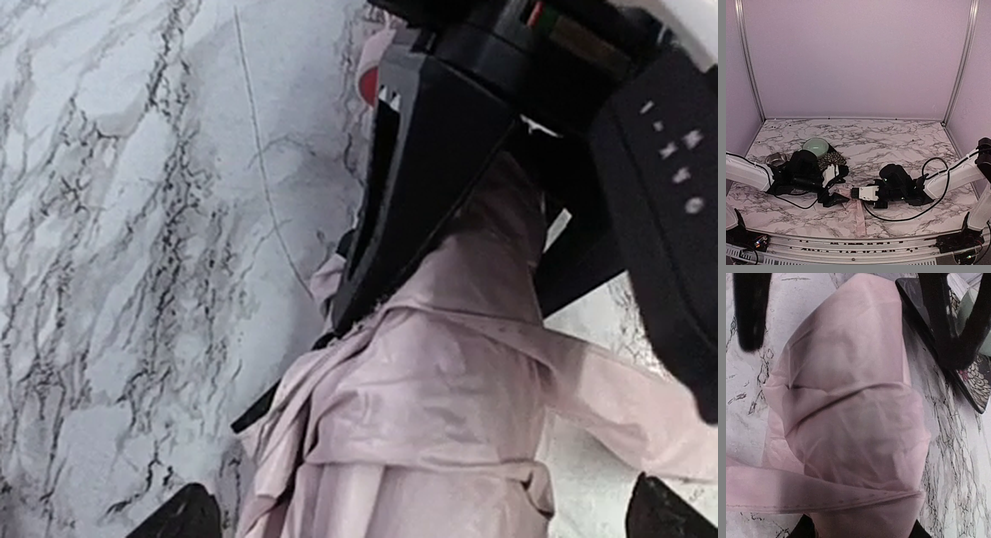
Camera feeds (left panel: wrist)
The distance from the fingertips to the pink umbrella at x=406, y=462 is 1 cm.
